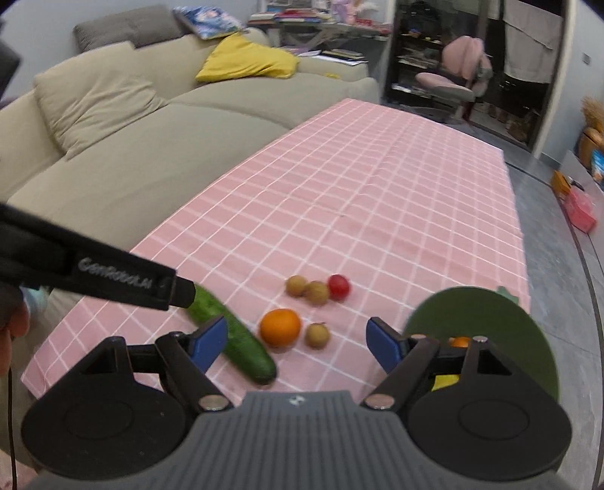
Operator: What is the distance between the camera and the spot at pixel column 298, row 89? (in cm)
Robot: 95 centimetres
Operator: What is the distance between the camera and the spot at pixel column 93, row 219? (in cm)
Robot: 41 centimetres
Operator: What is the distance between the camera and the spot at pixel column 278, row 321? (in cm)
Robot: 27 centimetres
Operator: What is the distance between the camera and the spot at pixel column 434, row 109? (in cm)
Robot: 195 centimetres
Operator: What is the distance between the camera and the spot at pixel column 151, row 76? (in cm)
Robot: 86 centimetres
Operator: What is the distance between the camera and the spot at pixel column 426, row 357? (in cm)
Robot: 7 centimetres
